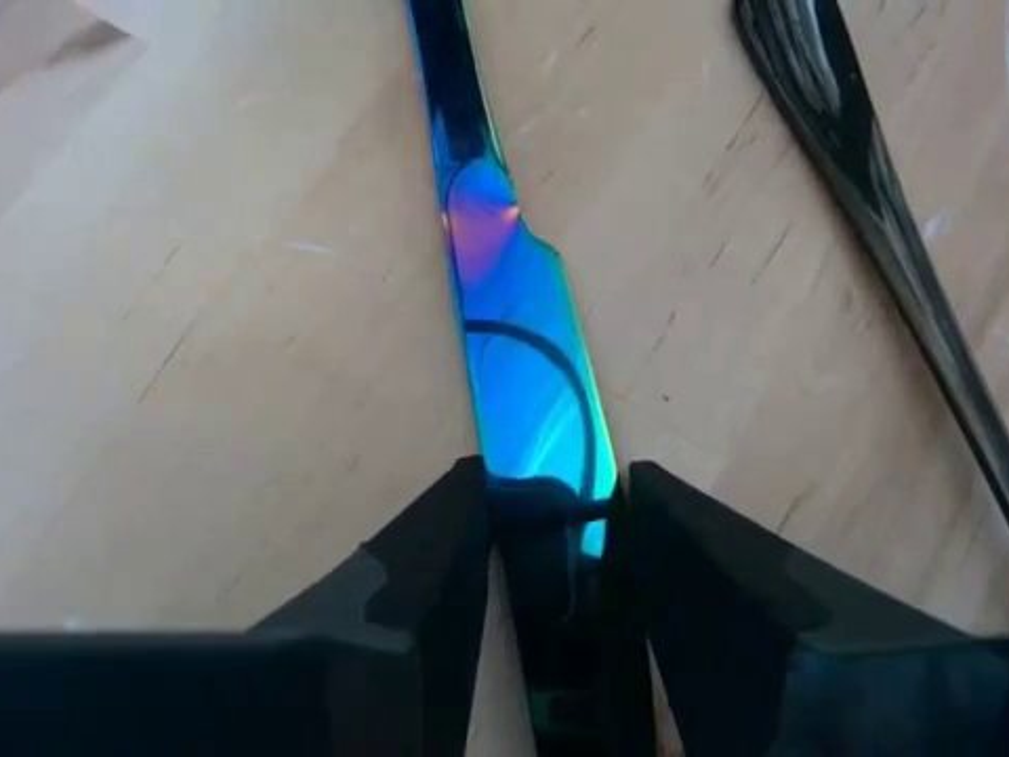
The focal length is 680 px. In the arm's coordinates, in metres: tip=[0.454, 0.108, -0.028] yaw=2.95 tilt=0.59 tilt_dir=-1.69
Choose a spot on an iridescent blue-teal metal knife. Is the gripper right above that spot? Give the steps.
Iridescent blue-teal metal knife: at (511, 358)
Spot straight below the gripper: (562, 492)
Gap right in the picture ≈ -0.007 m
Gap up in the picture ≈ 0.017 m
Picture right, in the arm's axes = (cos(yaw), sin(yaw)) = (cos(2.95), sin(2.95)) = (-0.982, 0.190)
Picture up, in the arm's axes = (-sin(yaw), cos(yaw)) = (-0.190, -0.982)
Move = gap right * picture right + gap up * picture up = -0.007 * (-0.982, 0.190) + 0.017 * (-0.190, -0.982) = (0.004, -0.018) m
Goal = tip + move = (0.454, 0.108) + (0.004, -0.018) = (0.458, 0.090) m
Distance to move = sqrt(0.004^2 + (-0.018)^2) = 0.018 m
Lined up (within 0.02 m)? 0.018 < 0.02, so yes
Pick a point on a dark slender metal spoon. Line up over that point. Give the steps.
Dark slender metal spoon: at (900, 234)
Spot straight below the gripper: (562, 492)
Gap right in the picture ≈ 0.048 m
Gap up in the picture ≈ 0.035 m
Picture right, in the arm's axes = (cos(yaw), sin(yaw)) = (cos(2.95), sin(2.95)) = (-0.982, 0.190)
Picture up, in the arm's axes = (-sin(yaw), cos(yaw)) = (-0.190, -0.982)
Move = gap right * picture right + gap up * picture up = 0.048 * (-0.982, 0.190) + 0.035 * (-0.190, -0.982) = (-0.054, -0.025) m
Goal = tip + move = (0.454, 0.108) + (-0.054, -0.025) = (0.400, 0.083) m
Distance to move = sqrt((-0.054)^2 + (-0.025)^2) = 0.060 m
Lined up already (within 0.02 m)? 0.060 >= 0.02, so no
